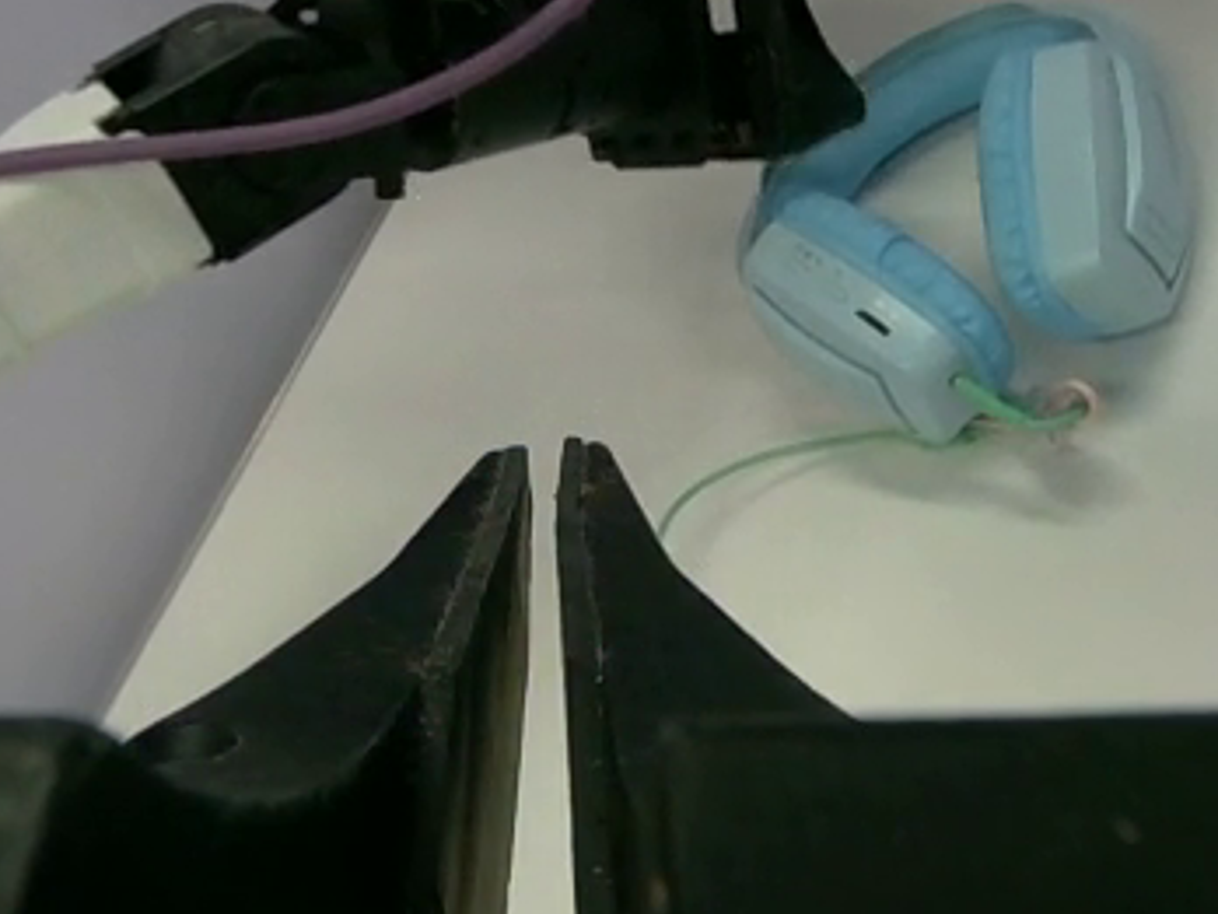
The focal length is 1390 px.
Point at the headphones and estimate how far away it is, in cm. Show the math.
Position in the image: (1083, 159)
Edges: (769, 330), (1169, 106)
Span in the image = sqrt((1169 - 769)^2 + (330 - 106)^2) = 458 px
Physical span ≈ 16.7 cm
Depth = focal length * physical span / span in the image = 1390 * 16.7 / 458 = 50.7 cm
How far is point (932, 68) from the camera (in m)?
0.609
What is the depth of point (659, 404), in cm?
65.0
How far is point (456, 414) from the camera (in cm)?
74.7
